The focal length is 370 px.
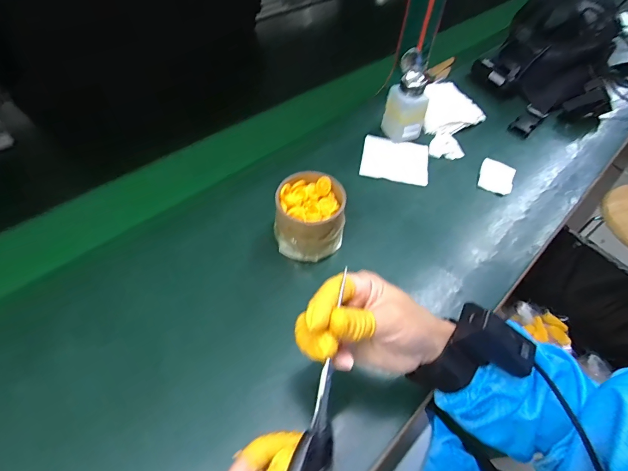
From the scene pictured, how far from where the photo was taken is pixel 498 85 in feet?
2.219

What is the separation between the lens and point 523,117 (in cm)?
64.0

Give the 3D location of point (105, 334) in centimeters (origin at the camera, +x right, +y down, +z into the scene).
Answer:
(-21.3, 10.2, 38.8)

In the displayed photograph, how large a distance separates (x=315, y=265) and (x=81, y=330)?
0.838 feet

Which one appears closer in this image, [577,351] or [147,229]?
[147,229]

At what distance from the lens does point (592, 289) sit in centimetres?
68.8

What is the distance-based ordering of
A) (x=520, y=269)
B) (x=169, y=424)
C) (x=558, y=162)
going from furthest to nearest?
(x=558, y=162) > (x=520, y=269) > (x=169, y=424)

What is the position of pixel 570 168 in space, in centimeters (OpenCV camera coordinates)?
(41.5, -10.8, 56.9)

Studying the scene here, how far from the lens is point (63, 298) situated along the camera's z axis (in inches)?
15.75

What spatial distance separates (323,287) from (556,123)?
2.013 ft

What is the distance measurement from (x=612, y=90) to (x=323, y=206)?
64.3 centimetres

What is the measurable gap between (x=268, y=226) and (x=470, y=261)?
0.866 feet

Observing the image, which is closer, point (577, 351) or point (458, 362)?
point (458, 362)

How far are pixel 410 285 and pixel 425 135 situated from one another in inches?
11.46

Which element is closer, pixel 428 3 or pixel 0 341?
pixel 0 341

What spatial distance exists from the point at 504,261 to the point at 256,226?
0.324 meters

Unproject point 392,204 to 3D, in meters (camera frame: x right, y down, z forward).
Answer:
(0.113, -0.043, 0.513)

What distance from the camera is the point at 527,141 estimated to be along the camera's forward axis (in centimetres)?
61.5

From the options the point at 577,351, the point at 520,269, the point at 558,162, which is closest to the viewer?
the point at 520,269

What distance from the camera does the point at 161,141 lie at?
31.26 inches

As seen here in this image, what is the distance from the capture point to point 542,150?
60.3cm

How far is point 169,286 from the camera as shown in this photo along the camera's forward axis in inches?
16.63

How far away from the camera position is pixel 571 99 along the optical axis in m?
0.715
